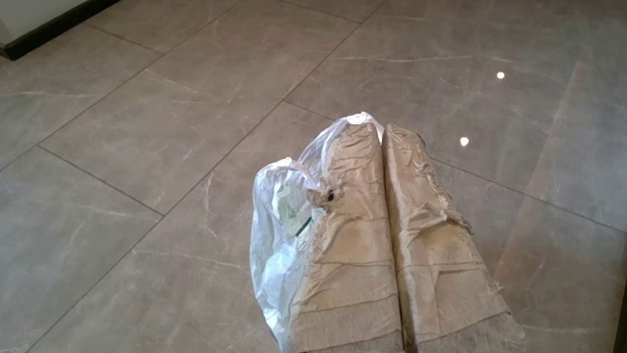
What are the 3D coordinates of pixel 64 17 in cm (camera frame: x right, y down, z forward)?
(-76.3, -48.8, 142.7)

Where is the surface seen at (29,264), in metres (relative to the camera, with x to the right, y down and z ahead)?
(-0.529, 0.163, 0.884)

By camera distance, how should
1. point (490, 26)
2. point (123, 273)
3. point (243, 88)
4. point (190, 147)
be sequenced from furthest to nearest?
point (490, 26), point (243, 88), point (190, 147), point (123, 273)

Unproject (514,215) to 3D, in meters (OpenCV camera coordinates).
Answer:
(0.401, 0.077, 0.890)

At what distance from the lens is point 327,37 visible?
4.410 feet

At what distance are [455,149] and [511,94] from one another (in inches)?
10.42

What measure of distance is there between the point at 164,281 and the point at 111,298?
9.0 cm

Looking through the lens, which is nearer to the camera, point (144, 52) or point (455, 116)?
point (455, 116)

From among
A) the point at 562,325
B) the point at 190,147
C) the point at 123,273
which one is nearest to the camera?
the point at 562,325

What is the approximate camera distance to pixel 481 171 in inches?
38.21

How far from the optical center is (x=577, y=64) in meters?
1.207

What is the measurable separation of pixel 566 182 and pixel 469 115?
272mm

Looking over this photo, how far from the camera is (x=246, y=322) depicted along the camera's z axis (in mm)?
779

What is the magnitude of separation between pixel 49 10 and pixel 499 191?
4.475 feet

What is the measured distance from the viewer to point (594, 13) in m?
1.376

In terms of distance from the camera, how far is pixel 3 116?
117.9cm

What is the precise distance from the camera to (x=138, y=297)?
824mm

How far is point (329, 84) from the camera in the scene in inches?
46.97

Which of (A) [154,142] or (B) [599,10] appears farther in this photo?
(B) [599,10]

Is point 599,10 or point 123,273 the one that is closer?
point 123,273

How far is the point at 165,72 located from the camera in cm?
126.9

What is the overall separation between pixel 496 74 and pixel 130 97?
96.6cm

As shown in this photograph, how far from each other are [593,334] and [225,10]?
1.317 metres
